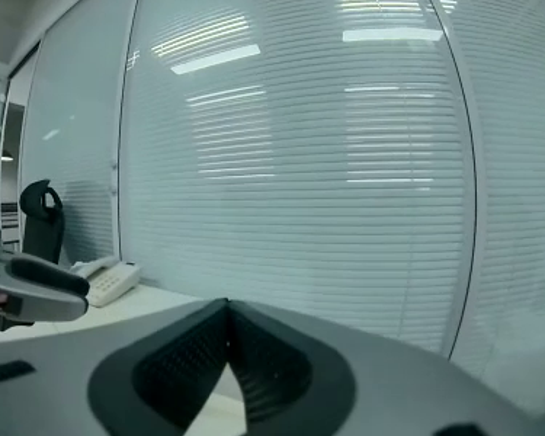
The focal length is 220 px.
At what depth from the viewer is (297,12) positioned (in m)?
0.489

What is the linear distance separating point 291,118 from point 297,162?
0.116 meters

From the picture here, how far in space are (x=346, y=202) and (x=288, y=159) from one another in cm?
18.0

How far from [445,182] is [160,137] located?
2.683ft

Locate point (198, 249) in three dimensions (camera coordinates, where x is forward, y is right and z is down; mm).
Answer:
(627, -218, 96)

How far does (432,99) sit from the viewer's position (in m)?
0.449

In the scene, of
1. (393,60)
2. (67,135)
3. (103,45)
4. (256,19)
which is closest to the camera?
(393,60)

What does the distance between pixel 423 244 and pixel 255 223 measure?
1.407ft

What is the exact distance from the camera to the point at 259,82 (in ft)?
1.764

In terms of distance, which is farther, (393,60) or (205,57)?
(205,57)

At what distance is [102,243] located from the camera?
2.395 ft

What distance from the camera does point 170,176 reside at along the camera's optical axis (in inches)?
24.61

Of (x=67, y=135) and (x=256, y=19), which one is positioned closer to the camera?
(x=256, y=19)

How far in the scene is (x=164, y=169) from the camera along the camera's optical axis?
2.060 ft

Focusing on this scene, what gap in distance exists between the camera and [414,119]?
0.467 m

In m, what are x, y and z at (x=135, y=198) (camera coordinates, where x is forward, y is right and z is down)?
(0.664, -0.467, -0.061)

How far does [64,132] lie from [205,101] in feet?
2.721

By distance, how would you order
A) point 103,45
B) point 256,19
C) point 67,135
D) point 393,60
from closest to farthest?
1. point 393,60
2. point 256,19
3. point 103,45
4. point 67,135

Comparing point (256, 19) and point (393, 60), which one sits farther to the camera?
point (256, 19)

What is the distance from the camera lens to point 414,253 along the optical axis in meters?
0.504

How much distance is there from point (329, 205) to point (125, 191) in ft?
2.214

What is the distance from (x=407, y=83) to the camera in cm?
45.8

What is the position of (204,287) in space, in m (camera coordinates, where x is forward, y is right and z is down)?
(0.634, -0.202, 0.212)
